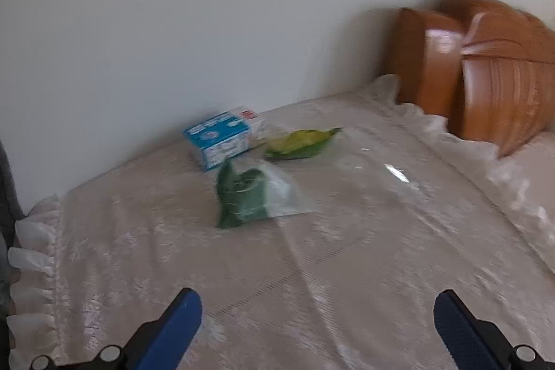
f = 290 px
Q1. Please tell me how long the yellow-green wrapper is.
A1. approximately 9.2 cm

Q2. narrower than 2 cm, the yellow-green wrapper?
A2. no

